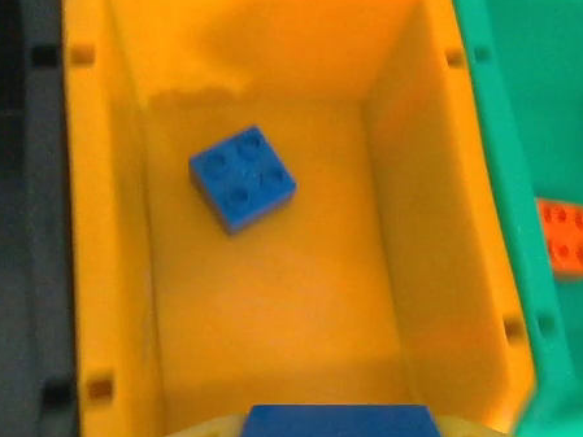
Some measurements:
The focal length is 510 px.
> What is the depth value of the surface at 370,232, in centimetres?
Approximately 22.4 cm.
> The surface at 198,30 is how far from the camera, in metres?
Approximately 0.179 m.
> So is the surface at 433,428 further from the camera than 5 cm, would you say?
Yes.
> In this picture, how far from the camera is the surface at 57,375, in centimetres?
Approximately 12.2 cm.
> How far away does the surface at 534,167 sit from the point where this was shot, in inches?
Approximately 9.7 in.
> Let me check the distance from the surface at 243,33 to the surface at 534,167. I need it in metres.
Approximately 0.155 m.
